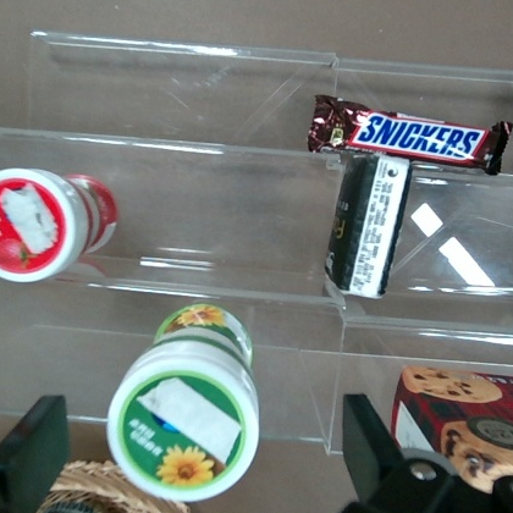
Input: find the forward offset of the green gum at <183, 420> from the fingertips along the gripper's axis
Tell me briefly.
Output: Close to 7 mm.
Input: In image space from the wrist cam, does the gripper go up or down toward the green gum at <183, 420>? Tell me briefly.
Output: Should be down.
